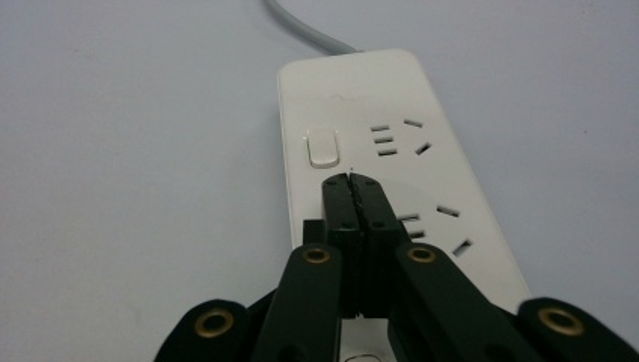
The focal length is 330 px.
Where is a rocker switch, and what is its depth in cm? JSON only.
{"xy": [323, 148], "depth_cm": 13.0}
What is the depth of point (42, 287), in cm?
13.6
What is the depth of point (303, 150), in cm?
13.3
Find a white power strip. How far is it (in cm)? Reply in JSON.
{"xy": [362, 142], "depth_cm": 13.3}
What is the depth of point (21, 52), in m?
0.230
